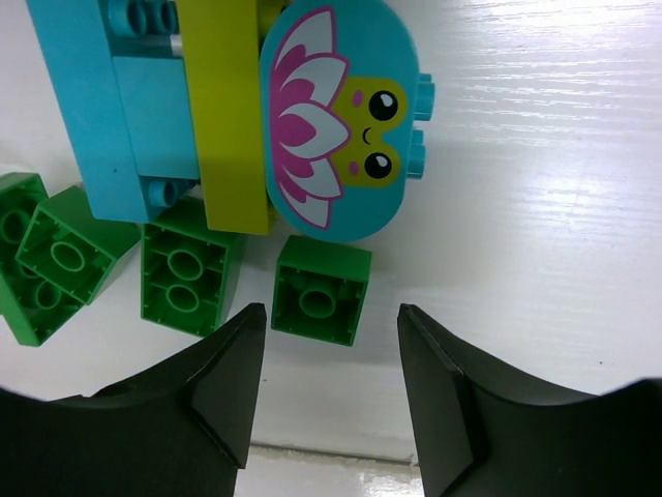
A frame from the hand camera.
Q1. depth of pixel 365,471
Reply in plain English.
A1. The camera sees pixel 365,471 at a depth of 0.221 m.

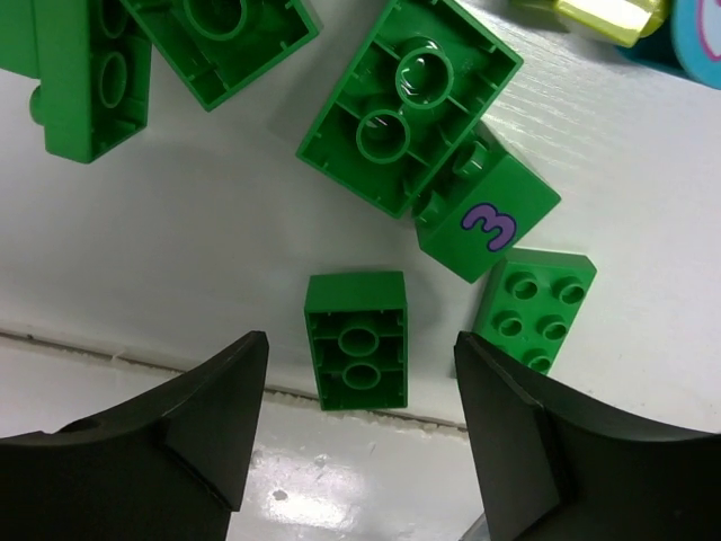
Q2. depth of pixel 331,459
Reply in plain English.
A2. The camera sees pixel 331,459 at a depth of 0.203 m.

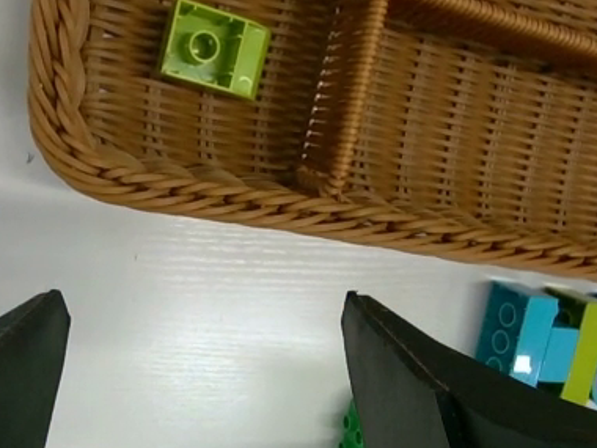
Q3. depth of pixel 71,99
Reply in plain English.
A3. The camera sees pixel 71,99 at a depth of 0.220 m.

